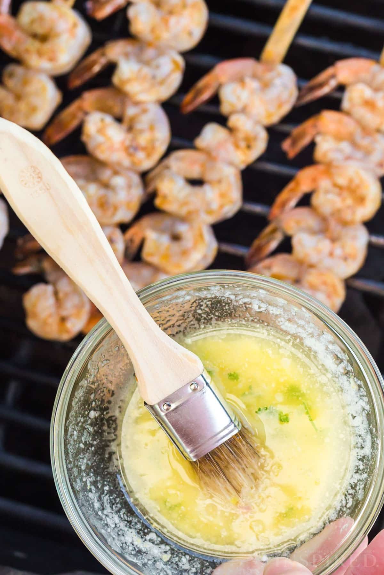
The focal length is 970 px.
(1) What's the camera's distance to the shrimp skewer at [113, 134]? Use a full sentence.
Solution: In this image, the depth of the shrimp skewer at [113, 134] is roughly 48.8 centimeters.
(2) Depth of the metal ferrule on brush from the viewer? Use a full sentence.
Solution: The picture puts the metal ferrule on brush at a depth of 38.9 centimeters.
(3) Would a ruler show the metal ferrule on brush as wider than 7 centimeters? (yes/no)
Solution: no
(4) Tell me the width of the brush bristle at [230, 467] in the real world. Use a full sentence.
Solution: To fit around the brush bristle at [230, 467], the fingers should spread 3.0 centimeters.
